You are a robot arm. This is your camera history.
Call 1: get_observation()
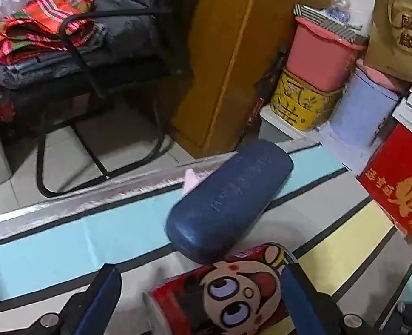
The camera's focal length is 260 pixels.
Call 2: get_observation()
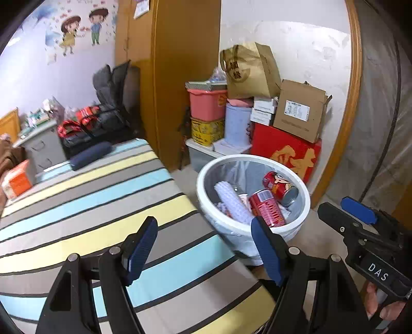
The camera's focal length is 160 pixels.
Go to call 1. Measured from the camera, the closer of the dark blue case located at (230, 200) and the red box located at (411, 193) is the dark blue case.
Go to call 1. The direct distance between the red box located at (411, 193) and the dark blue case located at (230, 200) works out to 906 mm.
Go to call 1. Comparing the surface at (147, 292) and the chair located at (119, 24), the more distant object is the chair located at (119, 24).
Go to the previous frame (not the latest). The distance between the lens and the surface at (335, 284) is 187 mm.
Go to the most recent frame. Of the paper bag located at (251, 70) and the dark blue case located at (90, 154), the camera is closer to the dark blue case.
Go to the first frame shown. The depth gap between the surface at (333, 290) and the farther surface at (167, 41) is 481 mm.
